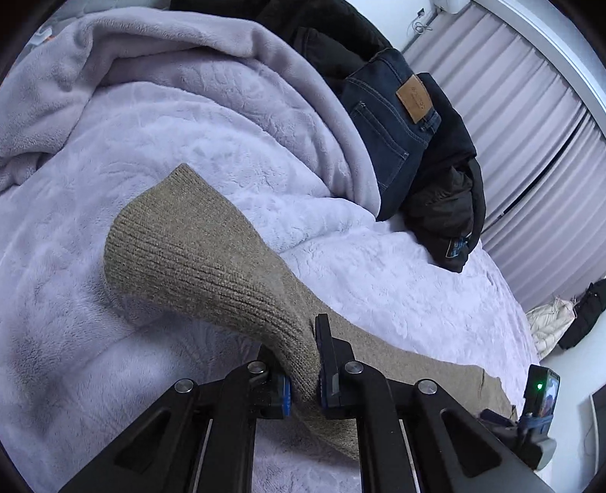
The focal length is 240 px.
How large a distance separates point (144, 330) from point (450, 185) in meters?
0.508

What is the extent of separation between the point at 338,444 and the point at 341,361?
4.6 cm

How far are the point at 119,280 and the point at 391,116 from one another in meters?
0.405

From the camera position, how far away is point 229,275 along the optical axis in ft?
0.244

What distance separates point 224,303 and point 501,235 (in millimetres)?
2017

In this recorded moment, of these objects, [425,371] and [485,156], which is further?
[485,156]

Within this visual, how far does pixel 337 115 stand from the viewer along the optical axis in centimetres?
27.8

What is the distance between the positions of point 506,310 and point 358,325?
966mm

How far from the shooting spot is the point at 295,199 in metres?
0.246

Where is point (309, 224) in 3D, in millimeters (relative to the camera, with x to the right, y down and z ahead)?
(7, -23, 245)

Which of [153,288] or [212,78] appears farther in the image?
[212,78]

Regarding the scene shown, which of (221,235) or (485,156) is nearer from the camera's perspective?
(221,235)

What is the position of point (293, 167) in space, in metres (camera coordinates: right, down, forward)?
(-0.011, -0.088, 0.253)

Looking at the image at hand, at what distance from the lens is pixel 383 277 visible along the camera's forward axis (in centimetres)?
30.2

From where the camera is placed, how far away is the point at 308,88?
24.3 cm

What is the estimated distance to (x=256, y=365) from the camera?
3.00 inches

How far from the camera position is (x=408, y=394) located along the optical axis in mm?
63

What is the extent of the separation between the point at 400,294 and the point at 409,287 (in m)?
0.041

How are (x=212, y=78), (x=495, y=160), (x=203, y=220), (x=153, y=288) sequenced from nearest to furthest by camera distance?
1. (x=153, y=288)
2. (x=203, y=220)
3. (x=212, y=78)
4. (x=495, y=160)

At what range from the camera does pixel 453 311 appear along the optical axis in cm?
39.4

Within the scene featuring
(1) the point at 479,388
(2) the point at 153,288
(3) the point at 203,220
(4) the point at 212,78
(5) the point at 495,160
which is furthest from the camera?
(5) the point at 495,160

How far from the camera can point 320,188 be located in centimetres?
31.3

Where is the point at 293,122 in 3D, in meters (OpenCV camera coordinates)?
(-0.011, -0.142, 0.246)
